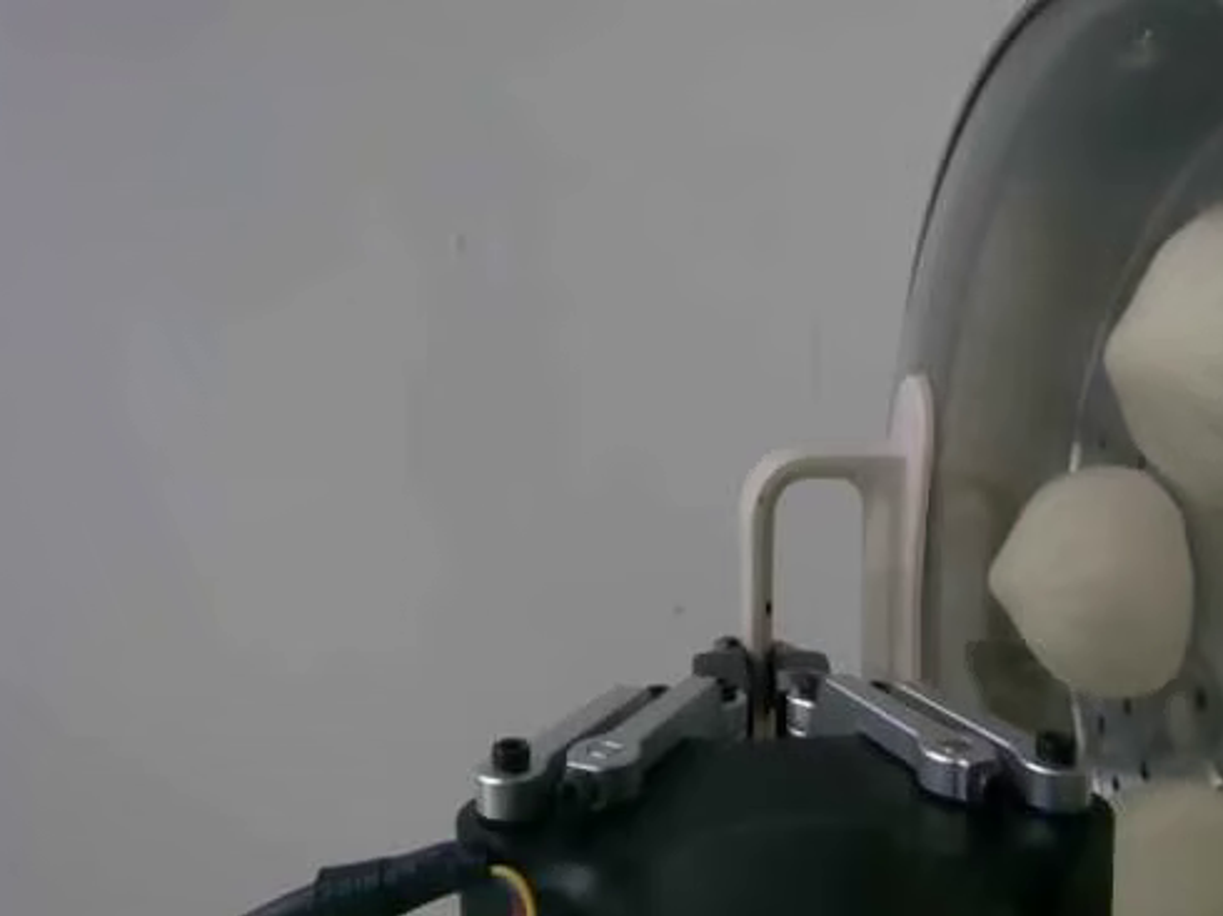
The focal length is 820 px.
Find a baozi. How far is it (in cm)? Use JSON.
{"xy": [1091, 572], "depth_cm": 25.8}
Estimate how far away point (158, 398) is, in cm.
52.2
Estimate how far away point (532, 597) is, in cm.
53.1
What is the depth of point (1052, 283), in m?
0.289
